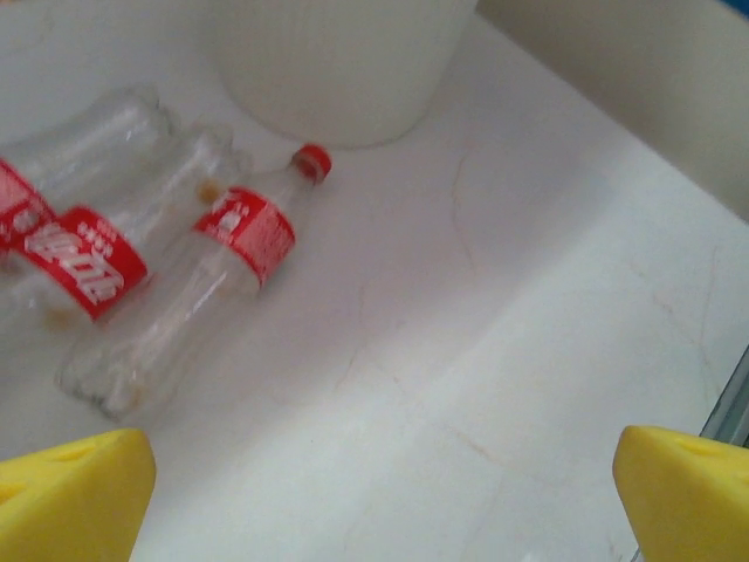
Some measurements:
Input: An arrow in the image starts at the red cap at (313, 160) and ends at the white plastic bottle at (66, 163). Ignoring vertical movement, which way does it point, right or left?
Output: left
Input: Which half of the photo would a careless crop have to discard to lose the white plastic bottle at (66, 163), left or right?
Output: left
